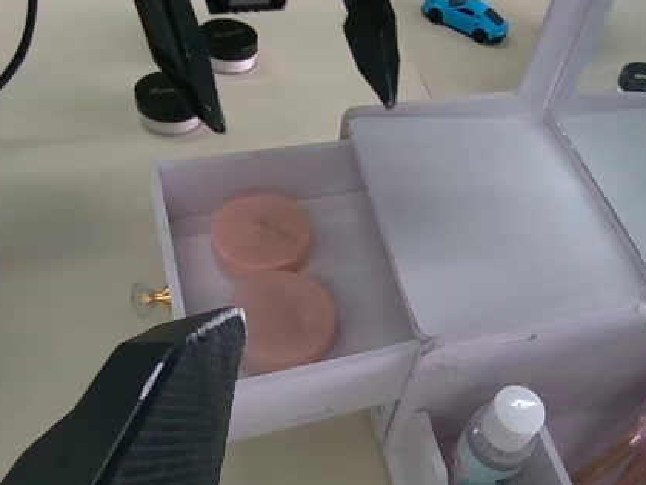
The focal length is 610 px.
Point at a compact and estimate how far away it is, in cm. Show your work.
Location: (168, 114)
Endpoints: (140, 81), (181, 135)
Size in pixels = sqrt((181 - 140)^2 + (135 - 81)^2) = 68 px
Real size ≈ 5.1 cm
Depth = focal length * real size / size in pixels = 610 * 5.1 / 68 = 45.8 cm
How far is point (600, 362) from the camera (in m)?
0.32
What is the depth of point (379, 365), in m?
0.26
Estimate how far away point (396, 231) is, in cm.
29.8
